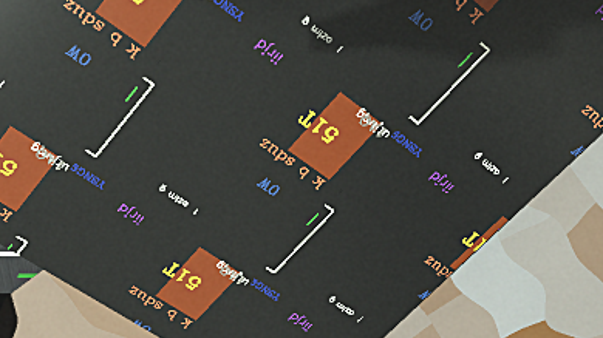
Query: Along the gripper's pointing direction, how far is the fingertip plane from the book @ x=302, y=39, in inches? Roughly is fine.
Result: Close to 3 in.
